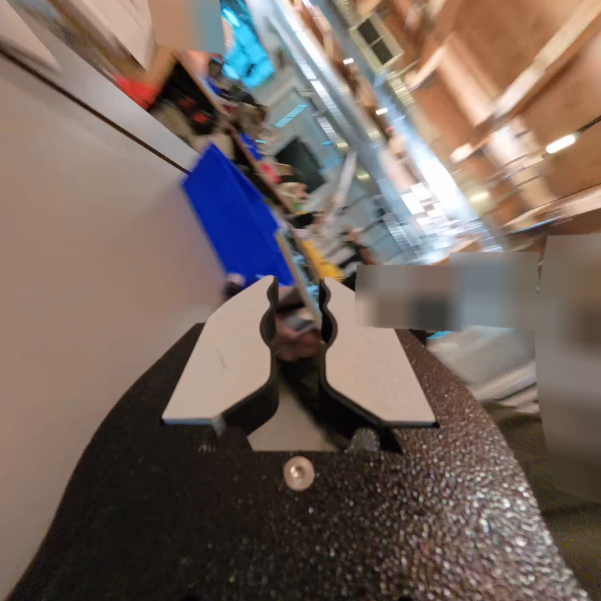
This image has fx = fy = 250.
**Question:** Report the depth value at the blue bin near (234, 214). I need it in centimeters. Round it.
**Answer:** 44 cm.

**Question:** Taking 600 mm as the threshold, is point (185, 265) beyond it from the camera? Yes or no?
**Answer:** No.

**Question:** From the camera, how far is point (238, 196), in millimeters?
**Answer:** 441 mm.

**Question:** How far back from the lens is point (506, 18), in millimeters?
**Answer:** 2422 mm.

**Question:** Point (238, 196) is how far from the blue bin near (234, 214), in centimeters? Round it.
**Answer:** 3 cm.

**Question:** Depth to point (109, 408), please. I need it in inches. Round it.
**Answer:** 7 in.

